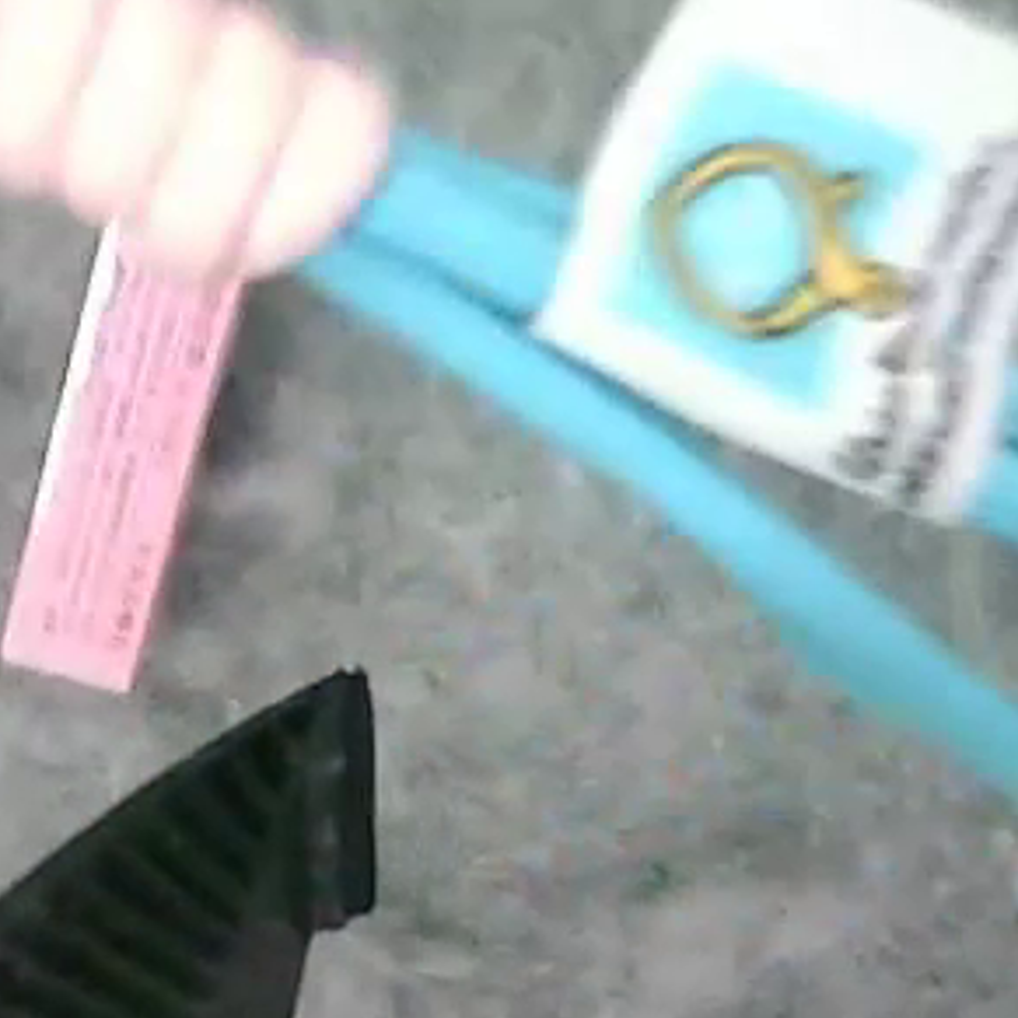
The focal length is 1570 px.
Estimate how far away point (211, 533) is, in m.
0.20
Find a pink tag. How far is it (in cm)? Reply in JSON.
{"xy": [148, 355], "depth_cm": 18.1}
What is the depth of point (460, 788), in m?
0.21
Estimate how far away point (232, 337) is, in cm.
19.0
